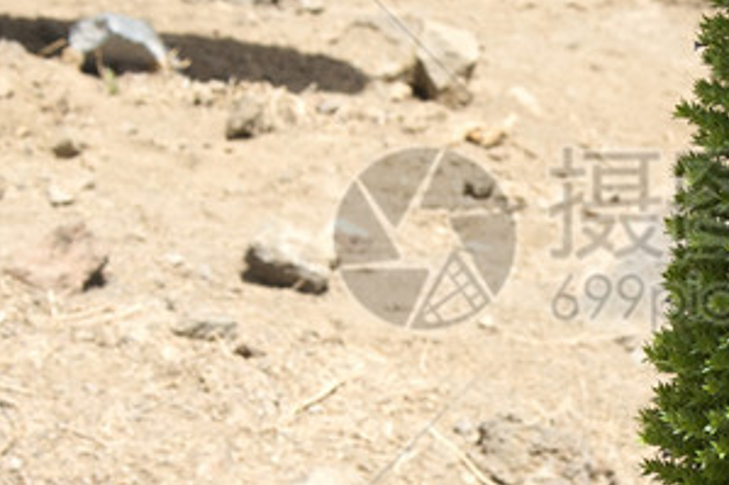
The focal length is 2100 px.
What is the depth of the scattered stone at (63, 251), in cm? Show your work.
Opposite edges: (9, 265), (107, 265)
Physical size ≈ 20.8 cm
Apparent size = 107 − 9 = 98 px
Depth = focal length × physical size / apparent size = 2100 × 20.8 / 98 = 445.7 cm
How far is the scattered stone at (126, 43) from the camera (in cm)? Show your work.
Opposite edges: (67, 48), (168, 49)
Physical size ≈ 26.2 cm
Apparent size = √((168 − 67)² + (49 − 48)²) = 101 px
Depth = focal length × physical size / apparent size = 2100 × 26.2 / 101 = 544.8 cm
